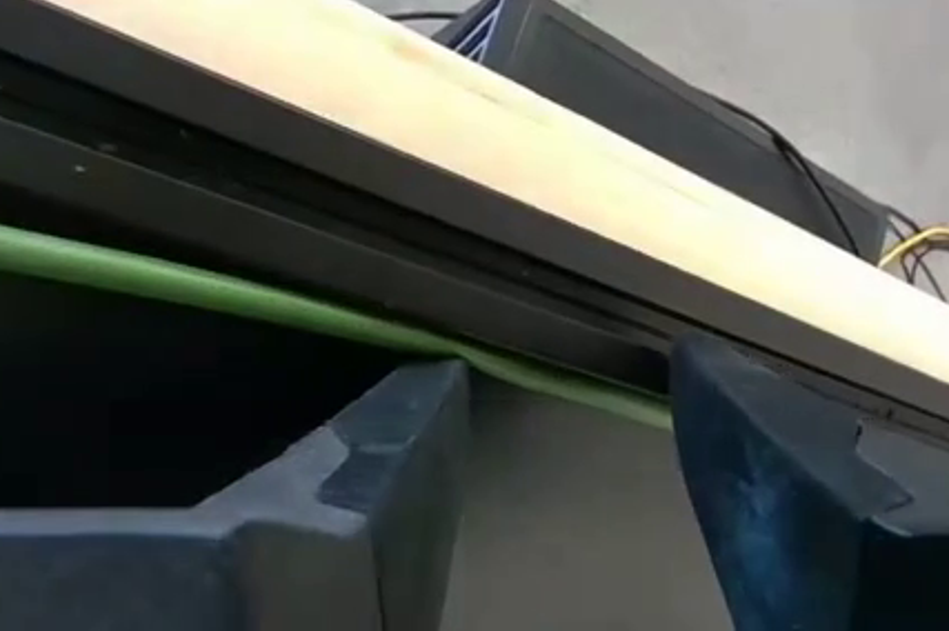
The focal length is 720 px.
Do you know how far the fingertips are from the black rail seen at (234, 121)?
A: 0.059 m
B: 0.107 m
A
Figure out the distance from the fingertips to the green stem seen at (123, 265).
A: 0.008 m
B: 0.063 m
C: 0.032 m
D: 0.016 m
B
